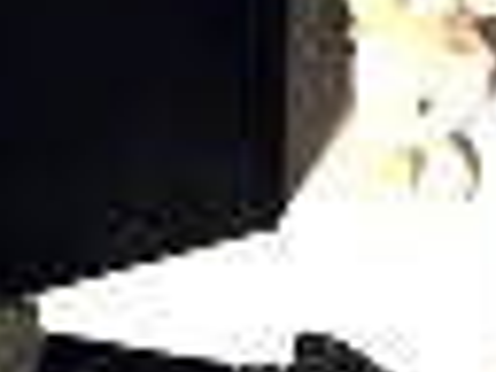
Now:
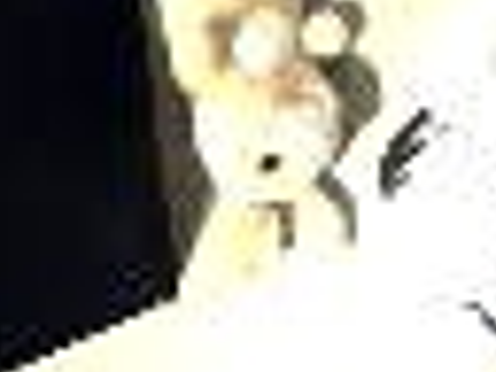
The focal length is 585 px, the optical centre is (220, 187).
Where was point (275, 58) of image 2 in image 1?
[446, 6]
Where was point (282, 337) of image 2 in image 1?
[381, 282]
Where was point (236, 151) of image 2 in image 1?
[398, 88]
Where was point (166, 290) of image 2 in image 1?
[266, 224]
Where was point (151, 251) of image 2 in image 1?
[263, 186]
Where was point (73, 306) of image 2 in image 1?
[197, 214]
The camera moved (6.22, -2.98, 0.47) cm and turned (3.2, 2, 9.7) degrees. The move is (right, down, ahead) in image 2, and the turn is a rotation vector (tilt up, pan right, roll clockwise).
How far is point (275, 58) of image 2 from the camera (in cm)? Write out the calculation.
Same point in image 1: (446, 6)
Lens distortion: too large to triangulate
Depth by eye ≈ 28.8 cm
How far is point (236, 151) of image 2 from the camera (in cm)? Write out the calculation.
Same point in image 1: (398, 88)
Lens distortion: too large to triangulate
Depth by eye ≈ 28.2 cm
